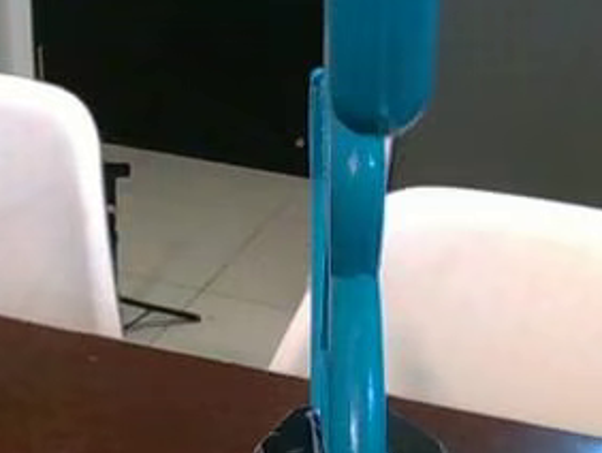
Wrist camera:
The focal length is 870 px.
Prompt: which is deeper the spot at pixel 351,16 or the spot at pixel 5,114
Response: The farther one is the spot at pixel 5,114.

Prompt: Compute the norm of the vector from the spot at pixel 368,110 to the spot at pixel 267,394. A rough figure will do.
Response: I get 38 cm.

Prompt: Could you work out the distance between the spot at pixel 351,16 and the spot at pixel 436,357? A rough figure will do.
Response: Just about 49 cm.

